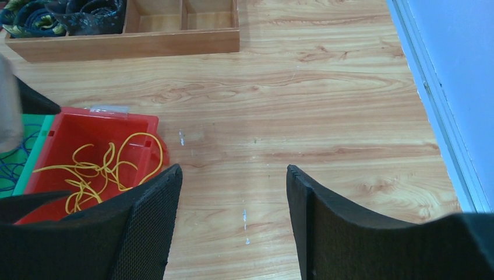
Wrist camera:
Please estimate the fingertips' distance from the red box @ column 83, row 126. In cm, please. About 25.5 cm.
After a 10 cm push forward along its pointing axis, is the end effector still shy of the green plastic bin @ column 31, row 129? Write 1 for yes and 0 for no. 1
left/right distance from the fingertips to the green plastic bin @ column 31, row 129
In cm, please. Left 28.8 cm.
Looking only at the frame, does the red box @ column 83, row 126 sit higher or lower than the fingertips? Higher.
